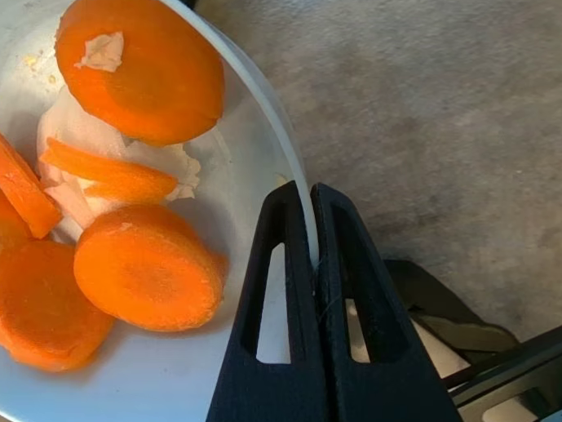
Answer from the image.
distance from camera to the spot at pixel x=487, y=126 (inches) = 28.0
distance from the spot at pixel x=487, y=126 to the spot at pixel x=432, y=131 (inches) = 2.8
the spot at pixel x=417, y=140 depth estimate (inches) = 28.6
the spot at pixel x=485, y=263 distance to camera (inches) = 30.7
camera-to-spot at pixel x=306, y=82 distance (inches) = 28.1
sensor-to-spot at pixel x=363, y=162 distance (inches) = 29.4
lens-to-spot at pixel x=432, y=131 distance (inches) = 28.4
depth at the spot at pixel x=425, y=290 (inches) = 27.5
